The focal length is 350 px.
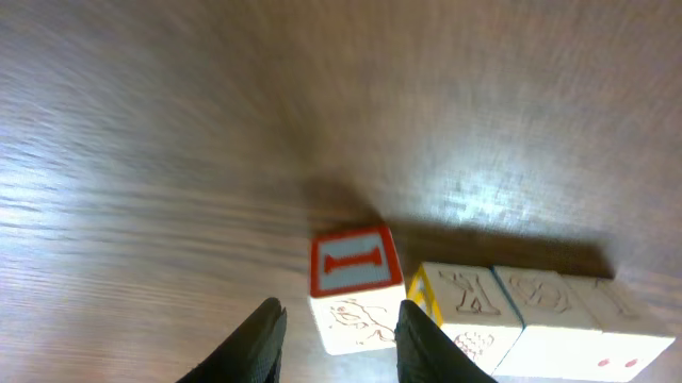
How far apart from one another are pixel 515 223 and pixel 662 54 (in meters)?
0.07

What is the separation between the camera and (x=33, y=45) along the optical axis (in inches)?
3.57

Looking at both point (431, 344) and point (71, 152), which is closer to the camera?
point (431, 344)

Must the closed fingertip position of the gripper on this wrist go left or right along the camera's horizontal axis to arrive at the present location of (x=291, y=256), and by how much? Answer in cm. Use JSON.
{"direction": "left", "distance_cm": 1.8}

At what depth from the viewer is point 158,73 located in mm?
96

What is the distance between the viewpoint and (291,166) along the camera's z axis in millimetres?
114

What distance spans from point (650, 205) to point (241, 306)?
168mm

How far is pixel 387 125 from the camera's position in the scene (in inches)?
4.24

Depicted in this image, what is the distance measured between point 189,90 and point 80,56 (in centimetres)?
2.9

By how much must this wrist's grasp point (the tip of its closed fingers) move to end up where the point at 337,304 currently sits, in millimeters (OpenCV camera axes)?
(0, 2, 15)

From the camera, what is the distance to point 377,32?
0.09 meters

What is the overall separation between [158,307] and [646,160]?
19.6 cm

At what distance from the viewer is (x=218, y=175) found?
0.11 metres

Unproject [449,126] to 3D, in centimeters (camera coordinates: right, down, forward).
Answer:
(3.5, -2.0, 10.9)

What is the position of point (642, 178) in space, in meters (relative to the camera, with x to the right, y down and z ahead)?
(0.110, -0.004, 0.124)

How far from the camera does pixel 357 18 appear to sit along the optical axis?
91mm

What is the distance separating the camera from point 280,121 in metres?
0.10

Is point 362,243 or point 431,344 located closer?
point 431,344

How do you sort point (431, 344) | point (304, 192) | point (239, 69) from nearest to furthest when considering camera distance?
point (431, 344) < point (239, 69) < point (304, 192)

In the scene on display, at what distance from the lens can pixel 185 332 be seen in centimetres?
15.5

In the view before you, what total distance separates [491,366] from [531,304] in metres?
0.03

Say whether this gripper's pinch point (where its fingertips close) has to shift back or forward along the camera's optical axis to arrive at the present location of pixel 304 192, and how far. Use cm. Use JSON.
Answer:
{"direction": "forward", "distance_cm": 2.5}

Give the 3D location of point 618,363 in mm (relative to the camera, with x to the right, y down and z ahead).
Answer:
(108, 67, 132)

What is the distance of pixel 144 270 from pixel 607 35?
0.17 metres

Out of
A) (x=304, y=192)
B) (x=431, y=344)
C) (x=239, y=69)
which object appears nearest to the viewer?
(x=431, y=344)

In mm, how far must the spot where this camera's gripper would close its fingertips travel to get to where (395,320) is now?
27
